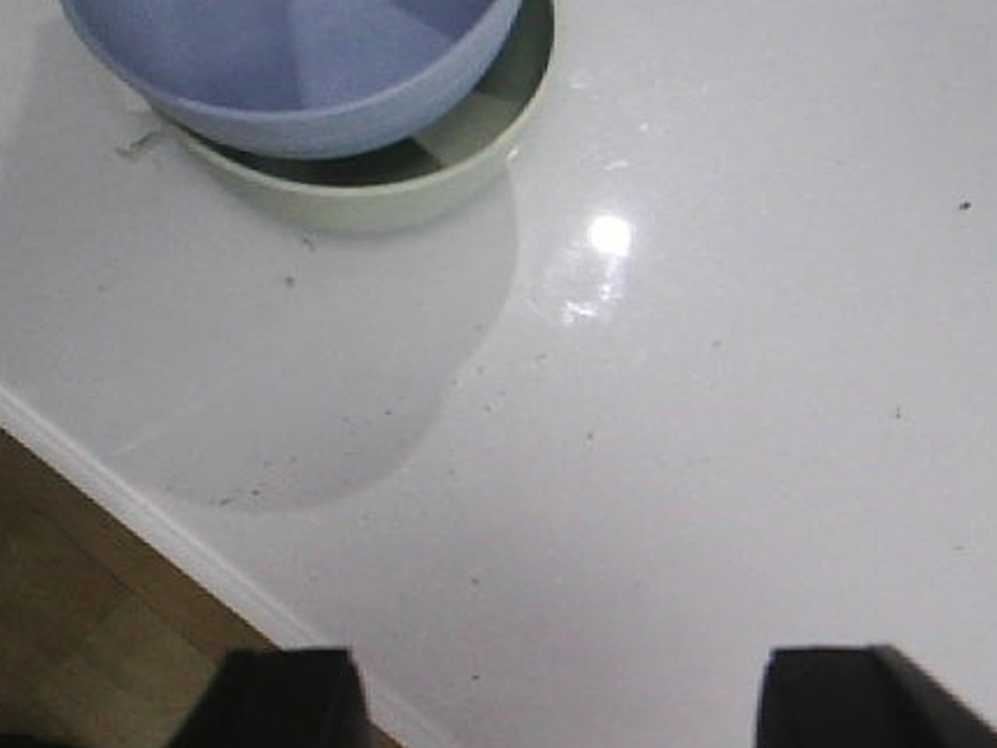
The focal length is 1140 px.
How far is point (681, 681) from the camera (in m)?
0.346
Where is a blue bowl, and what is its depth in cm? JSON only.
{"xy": [287, 10], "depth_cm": 39.5}
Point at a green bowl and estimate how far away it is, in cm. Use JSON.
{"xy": [383, 192], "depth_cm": 33.7}
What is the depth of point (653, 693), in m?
0.344
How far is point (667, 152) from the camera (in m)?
0.420
